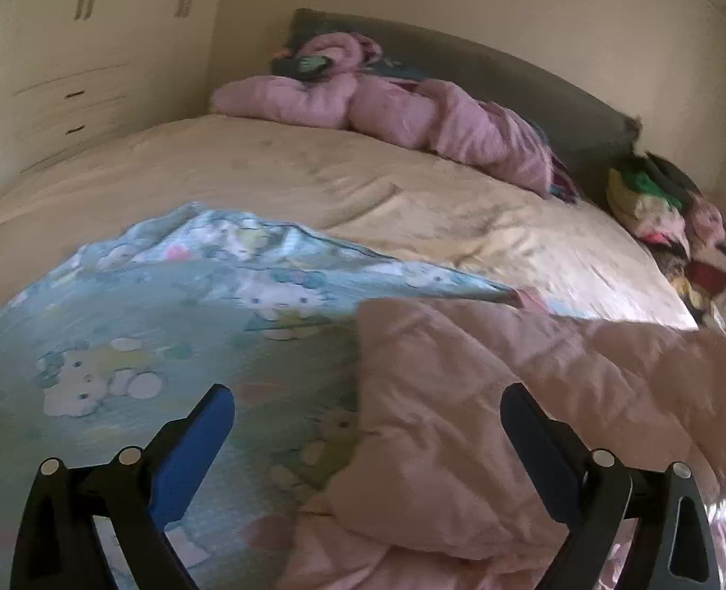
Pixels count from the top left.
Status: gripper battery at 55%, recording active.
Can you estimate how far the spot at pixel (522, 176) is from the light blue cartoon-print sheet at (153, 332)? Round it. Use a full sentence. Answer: The estimated distance from the spot at pixel (522, 176) to the light blue cartoon-print sheet at (153, 332) is 45 inches.
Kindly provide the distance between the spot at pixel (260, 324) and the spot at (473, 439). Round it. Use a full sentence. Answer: As the crow flies, the spot at pixel (260, 324) to the spot at (473, 439) is 8 inches.
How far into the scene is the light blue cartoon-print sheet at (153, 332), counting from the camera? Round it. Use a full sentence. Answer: As far as I can tell, the light blue cartoon-print sheet at (153, 332) is 10 inches from the camera.
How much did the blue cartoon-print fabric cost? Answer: Can't tell from the photo.
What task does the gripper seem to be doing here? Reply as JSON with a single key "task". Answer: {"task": "handling or folding a pink quilted item on a bed"}
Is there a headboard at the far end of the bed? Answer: Yes, there is a dark headboard at the far end of the bed.
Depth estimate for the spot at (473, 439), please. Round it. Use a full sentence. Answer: The scene depth at the spot at (473, 439) is 7 inches.
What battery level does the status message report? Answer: 55%
